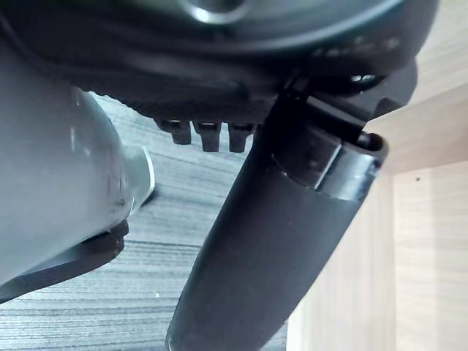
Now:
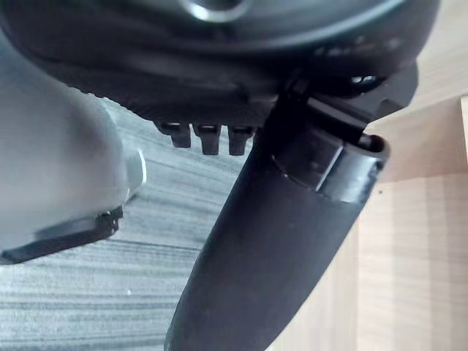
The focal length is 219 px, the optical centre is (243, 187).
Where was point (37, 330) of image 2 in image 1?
[69, 336]
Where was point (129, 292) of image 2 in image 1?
[157, 295]
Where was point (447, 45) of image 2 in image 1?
out of view
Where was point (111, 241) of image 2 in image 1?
[136, 243]
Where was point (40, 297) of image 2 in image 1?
[70, 303]
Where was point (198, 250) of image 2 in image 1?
hidden
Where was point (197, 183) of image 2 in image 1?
[219, 179]
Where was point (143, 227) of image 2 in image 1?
[167, 228]
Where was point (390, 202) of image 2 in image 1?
[430, 189]
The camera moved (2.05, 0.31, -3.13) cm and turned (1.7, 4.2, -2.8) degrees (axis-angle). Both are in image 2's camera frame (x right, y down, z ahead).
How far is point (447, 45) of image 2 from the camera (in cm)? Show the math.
Same point in image 1: out of view, so can't triangulate
Depth by eye ≈ 29.2 cm
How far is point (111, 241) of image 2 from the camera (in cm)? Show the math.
Same point in image 1: (136, 243)
Lens distortion: small
Corrected for the turn = (136, 243) rotated by (-1.7, -4.2, 2.8) degrees = (111, 246)
Parallax in y = 246 - 241 = 5 px, too small to triangulate
Depth by eye ≈ 45.2 cm
